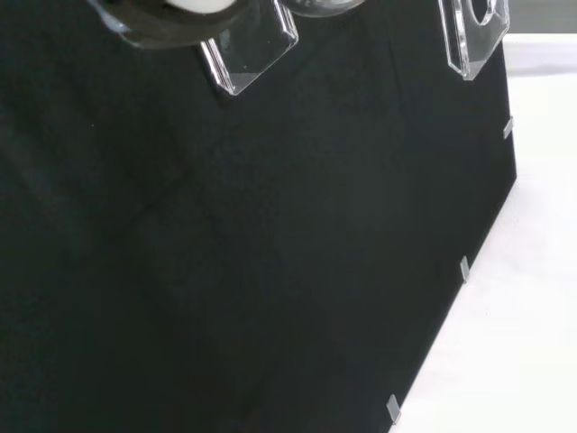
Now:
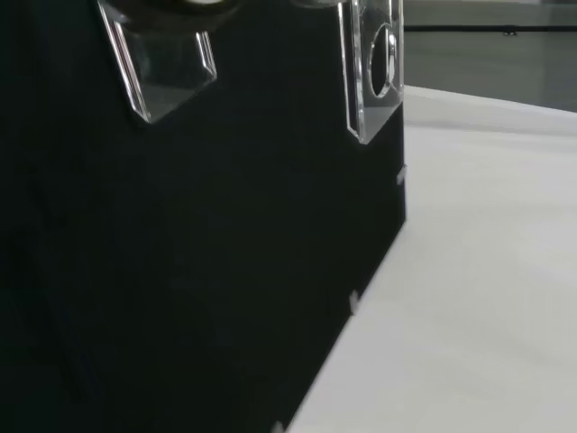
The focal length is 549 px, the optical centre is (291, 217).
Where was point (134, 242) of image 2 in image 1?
[232, 219]
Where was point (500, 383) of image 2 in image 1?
out of view
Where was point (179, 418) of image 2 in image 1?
[295, 393]
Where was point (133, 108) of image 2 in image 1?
[218, 83]
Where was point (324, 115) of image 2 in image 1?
[415, 70]
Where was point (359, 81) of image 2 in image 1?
[458, 11]
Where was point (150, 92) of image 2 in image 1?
[232, 63]
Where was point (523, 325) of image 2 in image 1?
out of view
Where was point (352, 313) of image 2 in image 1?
[464, 281]
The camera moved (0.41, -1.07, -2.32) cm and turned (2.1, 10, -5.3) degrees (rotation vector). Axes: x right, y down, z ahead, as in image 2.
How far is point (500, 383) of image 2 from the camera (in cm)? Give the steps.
Match in image 1: out of view, so can't triangulate
Depth ≈ 80.1 cm
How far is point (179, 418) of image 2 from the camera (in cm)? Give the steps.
Match in image 1: (295, 393)
Lens distortion: small
Corrected for the turn = (295, 393) rotated by (-2.1, -10, 5.3) degrees = (180, 414)
Disparity in y = 414 - 418 = -4 px, too small to triangulate
Depth ≈ 55.4 cm
